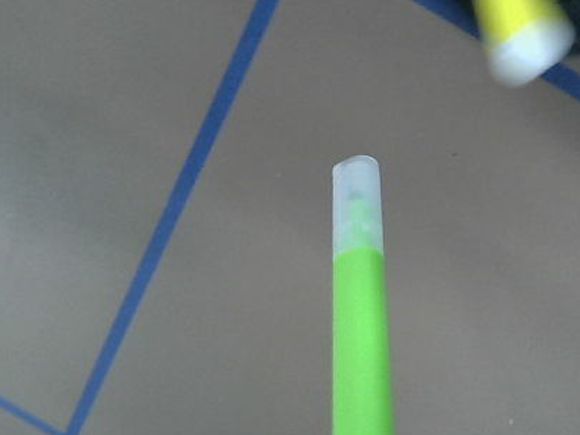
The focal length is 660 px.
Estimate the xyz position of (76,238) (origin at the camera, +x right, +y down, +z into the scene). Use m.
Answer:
(-0.131, 0.013, 0.408)

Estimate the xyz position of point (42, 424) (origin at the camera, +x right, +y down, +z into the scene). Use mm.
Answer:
(-183, 153, 490)

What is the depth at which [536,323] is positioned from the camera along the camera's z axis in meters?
0.351

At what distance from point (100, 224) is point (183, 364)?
0.347ft

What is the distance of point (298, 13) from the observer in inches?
12.43

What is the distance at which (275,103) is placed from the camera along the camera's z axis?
1.108 ft

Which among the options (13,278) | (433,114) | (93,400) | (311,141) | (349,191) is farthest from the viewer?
(93,400)

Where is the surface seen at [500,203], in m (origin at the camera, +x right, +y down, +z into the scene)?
(0.106, -0.007, 0.328)

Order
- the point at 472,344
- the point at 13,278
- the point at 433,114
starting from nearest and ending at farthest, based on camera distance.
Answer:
the point at 433,114 < the point at 472,344 < the point at 13,278

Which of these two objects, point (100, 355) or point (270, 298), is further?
point (100, 355)

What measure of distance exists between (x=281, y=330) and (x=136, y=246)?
0.331 ft

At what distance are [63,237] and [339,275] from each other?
0.264m

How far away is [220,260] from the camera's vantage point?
387 mm

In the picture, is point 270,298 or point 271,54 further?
point 270,298

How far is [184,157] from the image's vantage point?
0.364 metres

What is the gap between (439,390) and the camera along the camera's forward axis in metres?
0.385

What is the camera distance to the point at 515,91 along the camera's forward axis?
0.999 feet

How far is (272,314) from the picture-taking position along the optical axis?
15.48 inches

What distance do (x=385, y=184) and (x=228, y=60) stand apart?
0.335ft

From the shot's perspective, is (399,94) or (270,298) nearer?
(399,94)

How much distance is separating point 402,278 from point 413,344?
4.3 centimetres

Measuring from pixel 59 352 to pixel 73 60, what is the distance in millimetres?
205

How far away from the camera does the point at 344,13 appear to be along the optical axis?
31.0 centimetres
